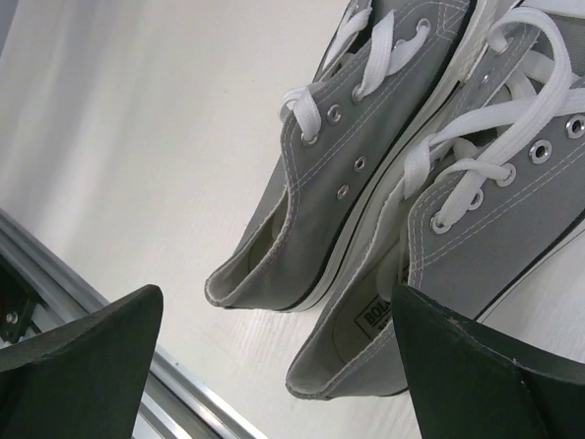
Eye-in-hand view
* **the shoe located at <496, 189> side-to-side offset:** right by 8.7 centimeters
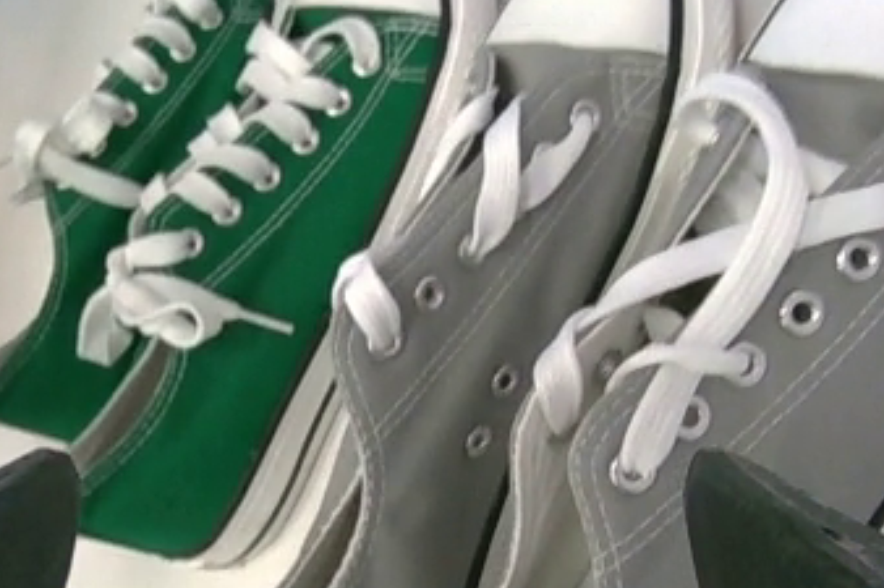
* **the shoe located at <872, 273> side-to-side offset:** right by 10.0 centimeters
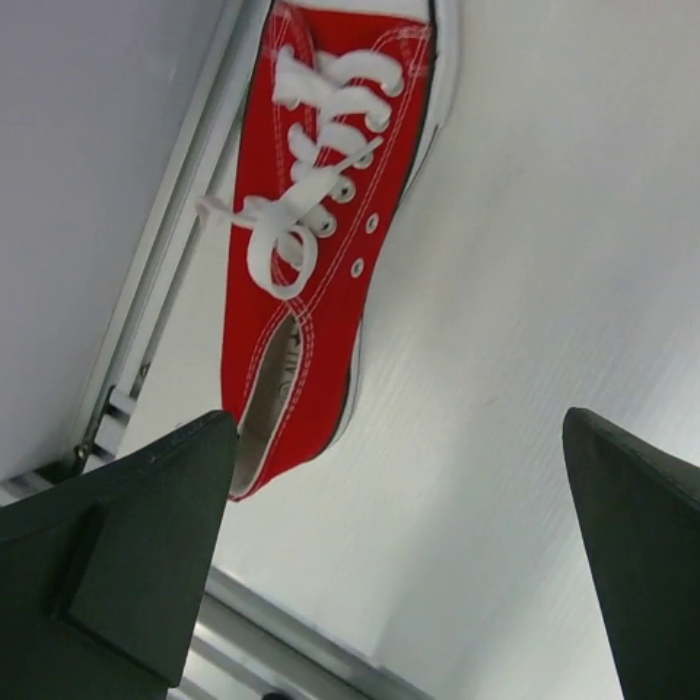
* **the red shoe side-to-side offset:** left by 1.8 centimeters
